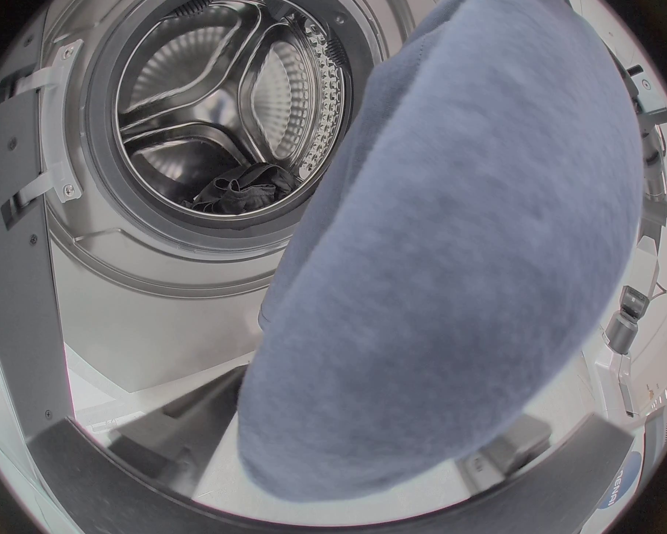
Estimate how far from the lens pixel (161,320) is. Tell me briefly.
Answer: Estimated at 19.0 centimetres.
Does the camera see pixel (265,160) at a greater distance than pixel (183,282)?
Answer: Yes.
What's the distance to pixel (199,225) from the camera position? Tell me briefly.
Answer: Estimated at 21.0 centimetres.
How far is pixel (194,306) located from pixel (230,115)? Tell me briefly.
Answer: approx 37.4 centimetres
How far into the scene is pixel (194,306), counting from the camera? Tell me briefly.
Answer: About 21.7 centimetres from the camera.
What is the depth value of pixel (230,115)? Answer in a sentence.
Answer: It's roughly 29.5 centimetres from the lens.
